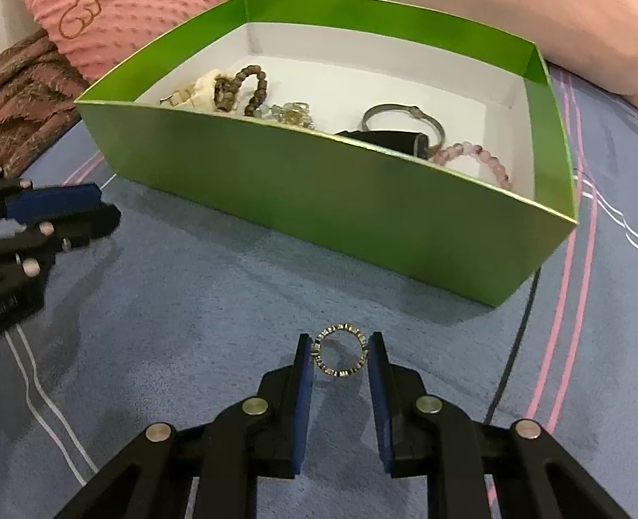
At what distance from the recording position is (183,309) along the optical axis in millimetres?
155

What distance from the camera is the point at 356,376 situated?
13.6 cm

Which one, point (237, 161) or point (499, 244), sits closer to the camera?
point (499, 244)

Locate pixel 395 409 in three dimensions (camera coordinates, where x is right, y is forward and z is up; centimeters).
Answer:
(1.9, 7.7, -3.9)

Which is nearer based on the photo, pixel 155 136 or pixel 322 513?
pixel 322 513

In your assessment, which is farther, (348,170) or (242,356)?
(242,356)

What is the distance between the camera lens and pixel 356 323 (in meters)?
0.148

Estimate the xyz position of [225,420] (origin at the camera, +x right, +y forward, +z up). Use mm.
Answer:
(-23, 71, -39)

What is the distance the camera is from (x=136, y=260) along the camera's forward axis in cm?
17.2

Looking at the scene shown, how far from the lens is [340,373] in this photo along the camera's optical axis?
130 millimetres

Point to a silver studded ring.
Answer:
(341, 351)

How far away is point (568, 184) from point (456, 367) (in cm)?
9.3

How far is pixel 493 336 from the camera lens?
0.140m

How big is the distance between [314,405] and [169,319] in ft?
0.274

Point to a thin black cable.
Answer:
(513, 356)

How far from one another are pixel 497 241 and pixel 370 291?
6.7cm

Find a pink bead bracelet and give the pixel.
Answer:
[477,154]

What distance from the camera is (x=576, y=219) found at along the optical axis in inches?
3.36

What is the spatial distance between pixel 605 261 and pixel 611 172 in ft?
0.385

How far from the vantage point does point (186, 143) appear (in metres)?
0.141
